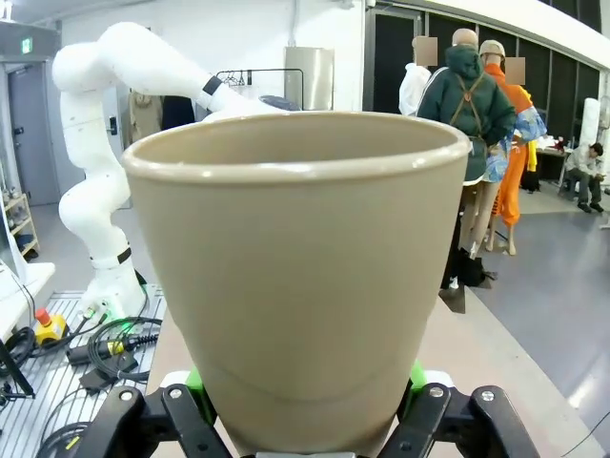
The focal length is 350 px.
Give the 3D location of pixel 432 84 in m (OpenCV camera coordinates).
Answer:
(0.671, -0.838, 1.628)

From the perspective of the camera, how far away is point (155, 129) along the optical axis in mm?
3503

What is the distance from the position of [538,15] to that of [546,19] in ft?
0.582

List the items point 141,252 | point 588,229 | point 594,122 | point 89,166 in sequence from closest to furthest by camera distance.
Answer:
point 89,166 → point 141,252 → point 588,229 → point 594,122

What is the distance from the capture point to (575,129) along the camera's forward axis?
4.519m

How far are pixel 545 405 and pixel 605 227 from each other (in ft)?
11.211

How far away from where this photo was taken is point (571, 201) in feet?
13.216

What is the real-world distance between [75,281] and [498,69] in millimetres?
3452

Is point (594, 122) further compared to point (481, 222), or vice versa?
point (594, 122)

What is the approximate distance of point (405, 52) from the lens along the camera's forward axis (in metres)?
3.838

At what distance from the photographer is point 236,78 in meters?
3.479

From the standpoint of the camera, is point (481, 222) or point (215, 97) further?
point (481, 222)

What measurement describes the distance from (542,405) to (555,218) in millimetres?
3083

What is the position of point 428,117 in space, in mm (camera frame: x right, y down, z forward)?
(661, -671, 1712)

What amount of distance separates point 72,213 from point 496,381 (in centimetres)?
90.7

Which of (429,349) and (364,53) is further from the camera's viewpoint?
(364,53)

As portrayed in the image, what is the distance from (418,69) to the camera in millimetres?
1975

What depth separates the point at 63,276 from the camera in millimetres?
2482

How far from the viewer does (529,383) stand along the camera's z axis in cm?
142.9

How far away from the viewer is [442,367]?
0.537 metres

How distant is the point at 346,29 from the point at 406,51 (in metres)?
0.842

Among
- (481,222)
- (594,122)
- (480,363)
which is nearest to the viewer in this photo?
(480,363)

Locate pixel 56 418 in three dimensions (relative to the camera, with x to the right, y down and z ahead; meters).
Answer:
(-0.536, 0.378, 0.536)
